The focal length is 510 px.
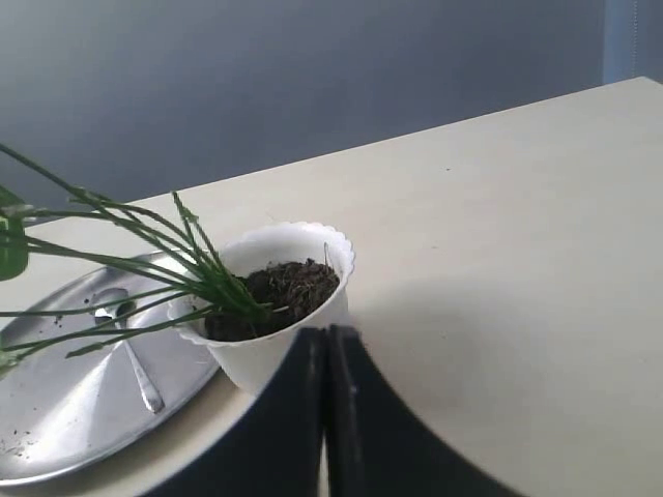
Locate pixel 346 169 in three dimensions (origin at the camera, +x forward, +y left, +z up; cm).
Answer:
(63.0, -2.0, 7.2)

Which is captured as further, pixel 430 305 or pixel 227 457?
pixel 430 305

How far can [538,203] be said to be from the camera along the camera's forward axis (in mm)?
469

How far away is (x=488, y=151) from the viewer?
1.884 feet

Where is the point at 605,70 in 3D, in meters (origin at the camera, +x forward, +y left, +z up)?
(0.912, -0.487, 0.277)

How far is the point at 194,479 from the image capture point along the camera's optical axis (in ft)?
0.201

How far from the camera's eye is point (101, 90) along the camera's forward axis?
929 millimetres

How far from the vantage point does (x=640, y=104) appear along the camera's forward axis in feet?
1.893

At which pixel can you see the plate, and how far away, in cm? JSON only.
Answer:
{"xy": [63, 413], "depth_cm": 39.9}

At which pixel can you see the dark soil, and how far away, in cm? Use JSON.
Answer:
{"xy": [282, 291], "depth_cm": 37.2}

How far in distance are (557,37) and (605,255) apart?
2.056 feet

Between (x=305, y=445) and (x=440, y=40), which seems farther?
(x=440, y=40)

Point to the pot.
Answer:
(280, 347)

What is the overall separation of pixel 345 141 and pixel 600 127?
0.502 m

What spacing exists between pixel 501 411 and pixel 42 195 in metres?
1.018

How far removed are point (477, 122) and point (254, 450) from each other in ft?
2.059

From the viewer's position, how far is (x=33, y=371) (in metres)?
0.450

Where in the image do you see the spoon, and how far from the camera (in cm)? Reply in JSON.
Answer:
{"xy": [130, 347], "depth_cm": 44.2}

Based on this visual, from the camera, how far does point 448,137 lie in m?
0.630

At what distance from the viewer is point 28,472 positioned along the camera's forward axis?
350 mm

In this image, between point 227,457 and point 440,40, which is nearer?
point 227,457
